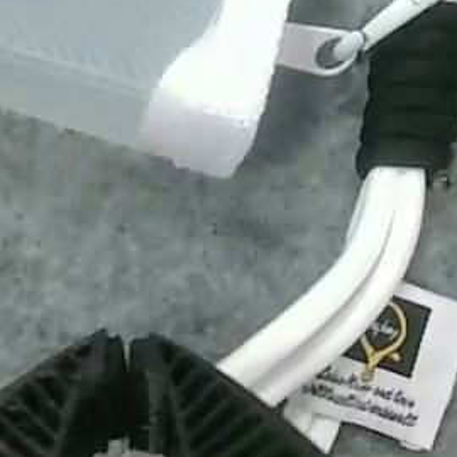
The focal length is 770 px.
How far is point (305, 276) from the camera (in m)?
0.145
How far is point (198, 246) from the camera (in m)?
0.143
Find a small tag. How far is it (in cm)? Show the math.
Location: (390, 383)
Edges: (361, 426), (413, 286)
Size in the image = √((413 - 361)² + (426 - 286)²) = 149 px
Real size ≈ 2.8 cm
Distance = focal length × real size / size in the image = 770 × 2.8 / 149 = 14.5 cm
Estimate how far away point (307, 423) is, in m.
0.143
